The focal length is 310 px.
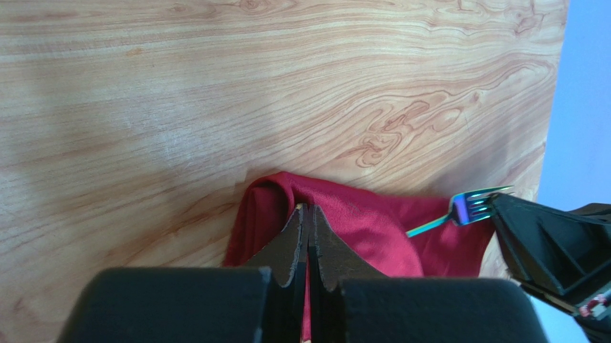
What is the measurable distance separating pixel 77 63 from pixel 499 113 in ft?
1.138

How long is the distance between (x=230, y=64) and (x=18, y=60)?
0.062 m

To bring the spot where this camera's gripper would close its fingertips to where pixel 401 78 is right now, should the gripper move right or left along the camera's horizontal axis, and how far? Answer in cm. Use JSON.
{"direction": "right", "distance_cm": 5.9}

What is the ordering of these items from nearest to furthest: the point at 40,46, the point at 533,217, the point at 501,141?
the point at 40,46
the point at 533,217
the point at 501,141

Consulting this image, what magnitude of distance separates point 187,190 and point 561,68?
53.4cm

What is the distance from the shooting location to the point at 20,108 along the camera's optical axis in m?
0.084

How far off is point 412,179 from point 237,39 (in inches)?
6.31

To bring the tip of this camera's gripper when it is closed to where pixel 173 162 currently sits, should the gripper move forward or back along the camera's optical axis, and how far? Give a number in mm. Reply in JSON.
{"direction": "back", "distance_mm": 36}

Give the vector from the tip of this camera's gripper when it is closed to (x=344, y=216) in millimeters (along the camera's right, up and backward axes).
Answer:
(20, -4, -22)

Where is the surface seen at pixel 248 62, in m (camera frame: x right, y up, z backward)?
(-0.025, 0.046, -0.125)

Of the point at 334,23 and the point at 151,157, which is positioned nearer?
the point at 151,157

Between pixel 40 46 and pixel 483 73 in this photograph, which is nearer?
pixel 40 46

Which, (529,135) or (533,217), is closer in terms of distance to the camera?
(533,217)

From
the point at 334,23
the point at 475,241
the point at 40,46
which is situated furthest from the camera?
the point at 475,241

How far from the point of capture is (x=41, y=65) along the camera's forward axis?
0.278 ft

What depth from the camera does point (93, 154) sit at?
0.097 metres

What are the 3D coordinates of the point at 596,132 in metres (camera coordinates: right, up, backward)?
(0.422, 0.062, -0.450)

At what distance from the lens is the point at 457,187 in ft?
0.931

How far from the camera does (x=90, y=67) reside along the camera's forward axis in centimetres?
9.2

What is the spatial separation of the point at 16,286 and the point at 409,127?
20.7cm

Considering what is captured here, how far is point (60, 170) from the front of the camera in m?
0.092

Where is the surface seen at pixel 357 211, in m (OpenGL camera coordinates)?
(0.027, -0.021, -0.176)

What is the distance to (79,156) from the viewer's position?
9.5 cm

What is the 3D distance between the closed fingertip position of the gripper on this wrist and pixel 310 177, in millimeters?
21

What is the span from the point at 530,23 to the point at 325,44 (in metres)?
0.299

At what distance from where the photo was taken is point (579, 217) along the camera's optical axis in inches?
9.02

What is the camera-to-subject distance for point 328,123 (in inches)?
6.33
